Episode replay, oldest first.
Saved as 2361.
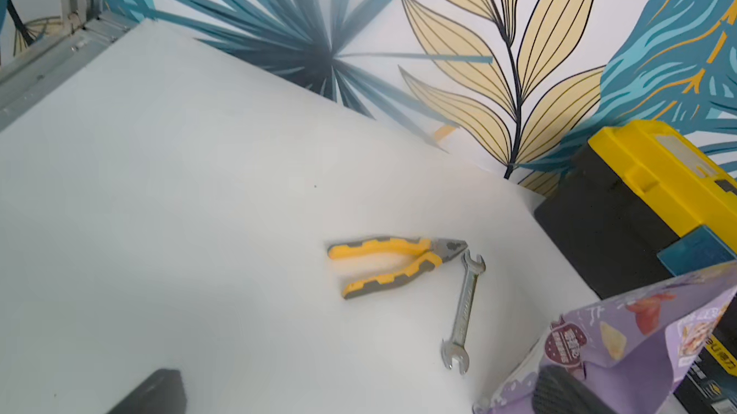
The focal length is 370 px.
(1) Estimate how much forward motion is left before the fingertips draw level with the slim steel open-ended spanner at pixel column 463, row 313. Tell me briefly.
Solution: 21.6 centimetres or so.
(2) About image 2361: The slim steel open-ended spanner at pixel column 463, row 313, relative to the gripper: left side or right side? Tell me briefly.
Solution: Should be right.
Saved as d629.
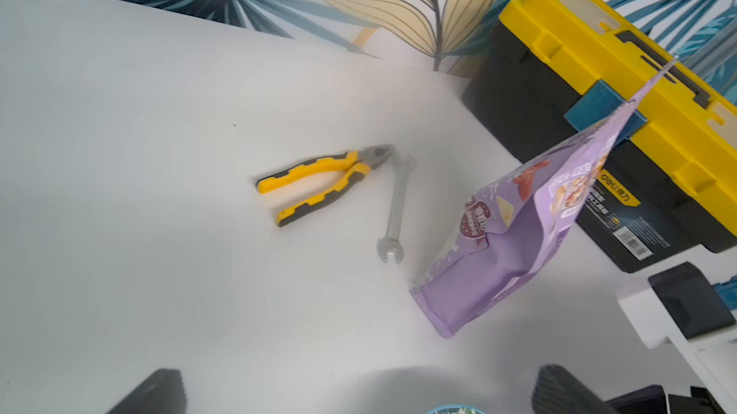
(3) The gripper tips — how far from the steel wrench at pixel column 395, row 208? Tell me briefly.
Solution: Close to 32.3 centimetres.
